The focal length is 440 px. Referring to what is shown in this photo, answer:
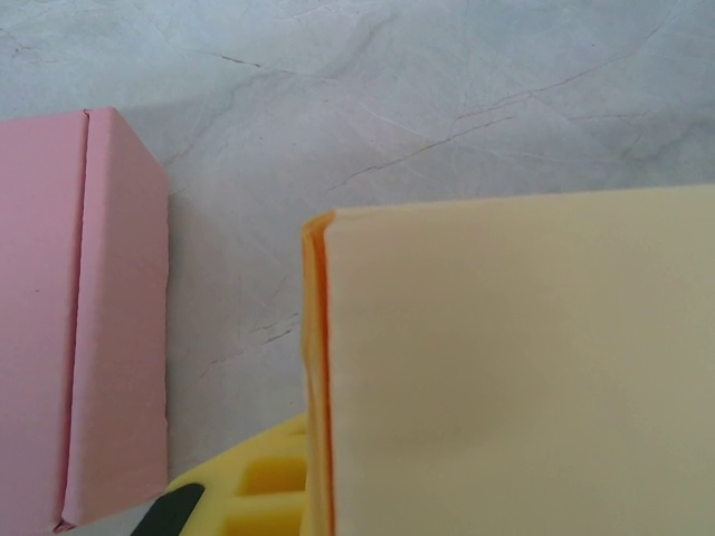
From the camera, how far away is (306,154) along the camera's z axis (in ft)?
0.527

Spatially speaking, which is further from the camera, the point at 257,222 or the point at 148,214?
the point at 257,222

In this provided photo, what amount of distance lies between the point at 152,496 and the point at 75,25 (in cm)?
19.4

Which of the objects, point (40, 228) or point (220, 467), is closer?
point (220, 467)

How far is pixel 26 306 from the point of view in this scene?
0.102 m

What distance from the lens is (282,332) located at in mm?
141

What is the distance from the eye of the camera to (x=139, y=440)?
0.113 metres

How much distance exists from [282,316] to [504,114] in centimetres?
10.9

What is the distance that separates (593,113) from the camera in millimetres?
159

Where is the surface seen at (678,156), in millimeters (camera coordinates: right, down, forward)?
(114, -39, 151)

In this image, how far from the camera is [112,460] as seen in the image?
0.328 ft

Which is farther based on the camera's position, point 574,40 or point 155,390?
point 574,40

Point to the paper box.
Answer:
[515, 370]

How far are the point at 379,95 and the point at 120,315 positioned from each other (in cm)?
11.9

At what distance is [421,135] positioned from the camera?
0.526 feet

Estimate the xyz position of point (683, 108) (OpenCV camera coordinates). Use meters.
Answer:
(0.120, -0.058, 0.157)

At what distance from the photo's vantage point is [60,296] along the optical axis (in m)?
0.102

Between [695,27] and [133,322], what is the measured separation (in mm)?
225
